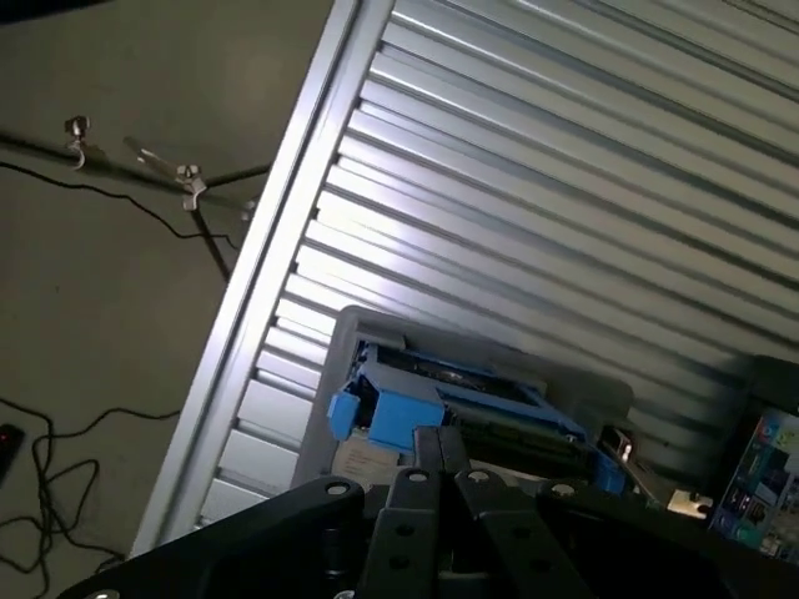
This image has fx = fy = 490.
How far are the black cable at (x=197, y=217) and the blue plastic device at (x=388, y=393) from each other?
77.2 cm
